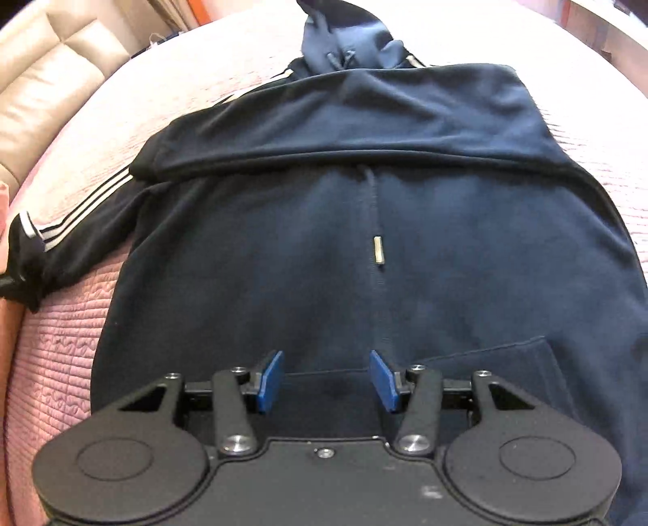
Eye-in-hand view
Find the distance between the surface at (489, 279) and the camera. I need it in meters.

0.190 m.

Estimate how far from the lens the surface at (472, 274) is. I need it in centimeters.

Depth: 19.5 cm.

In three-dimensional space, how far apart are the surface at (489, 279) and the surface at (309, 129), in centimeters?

Close to 23.5 cm.

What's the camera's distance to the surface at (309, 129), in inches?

11.6 in from the camera.

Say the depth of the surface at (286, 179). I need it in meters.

The depth is 0.267 m.

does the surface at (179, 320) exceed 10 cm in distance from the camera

yes

